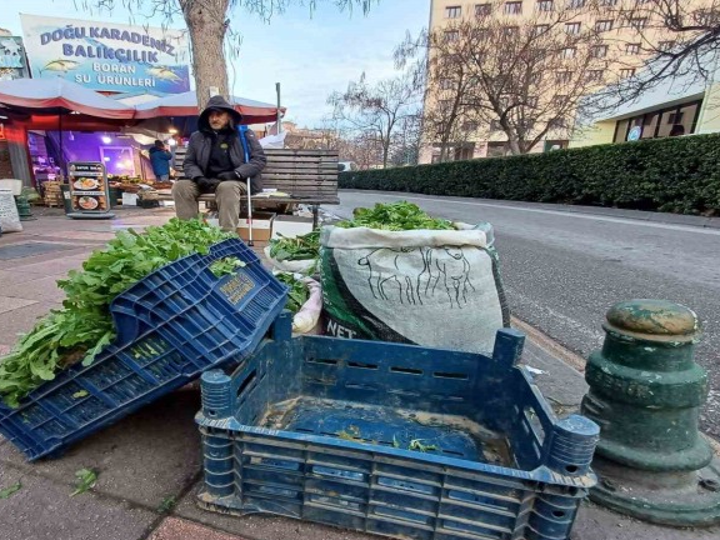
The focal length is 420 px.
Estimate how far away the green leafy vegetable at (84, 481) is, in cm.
142.9
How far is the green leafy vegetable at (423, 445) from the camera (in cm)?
153.2
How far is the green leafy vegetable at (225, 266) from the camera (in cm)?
163.6
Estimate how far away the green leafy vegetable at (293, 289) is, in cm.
263.9
